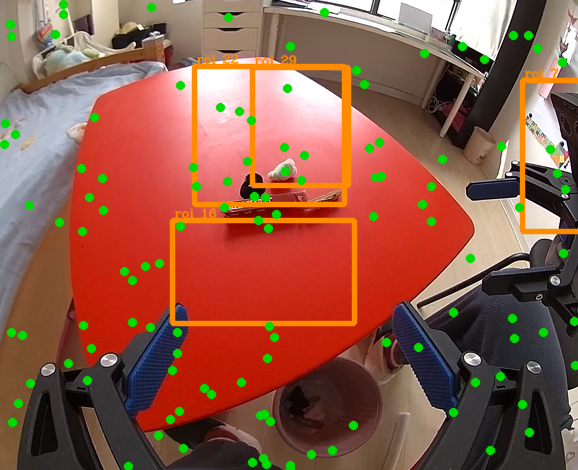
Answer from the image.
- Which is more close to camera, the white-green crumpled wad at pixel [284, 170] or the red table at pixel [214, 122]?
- the white-green crumpled wad
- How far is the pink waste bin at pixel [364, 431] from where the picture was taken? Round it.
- 36 cm
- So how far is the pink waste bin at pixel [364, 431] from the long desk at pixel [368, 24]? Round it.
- 167 cm
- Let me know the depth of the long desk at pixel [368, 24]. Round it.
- 98 cm
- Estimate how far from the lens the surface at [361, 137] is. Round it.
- 40 cm
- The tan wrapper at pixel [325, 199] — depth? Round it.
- 28 cm
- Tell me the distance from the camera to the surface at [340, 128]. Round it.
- 41 cm
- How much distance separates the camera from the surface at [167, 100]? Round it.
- 42 cm
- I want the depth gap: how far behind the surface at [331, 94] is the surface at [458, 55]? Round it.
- 79 cm
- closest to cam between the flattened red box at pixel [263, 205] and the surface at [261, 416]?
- the flattened red box at pixel [263, 205]
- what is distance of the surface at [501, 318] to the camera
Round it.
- 22 cm
